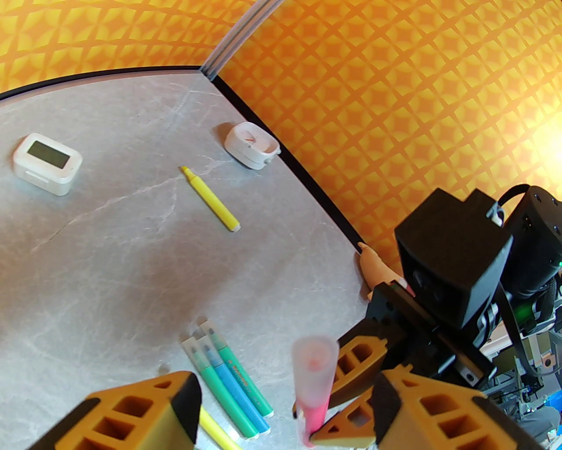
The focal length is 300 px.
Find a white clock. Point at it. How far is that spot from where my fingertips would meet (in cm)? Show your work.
Where the fingertips would meet: pixel (264, 372), depth ~ 9.2 cm
White clock: pixel (251, 143), depth ~ 49.4 cm
Forward = object depth - fingertip depth = 49.4 - 9.2 = 40.2 cm
Right of the fingertips ~ -4.4 cm
Down from the fingertips ~ -20.6 cm
Total distance = sqrt(forward**2 + right**2 + down**2) = sqrt(40.2**2 + (-4.4)**2 + (-20.6)**2) = 45.4 cm
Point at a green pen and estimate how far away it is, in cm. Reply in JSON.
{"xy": [237, 371], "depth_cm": 29.2}
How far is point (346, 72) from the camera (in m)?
0.565
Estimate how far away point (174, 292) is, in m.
0.307
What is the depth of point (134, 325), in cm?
25.4
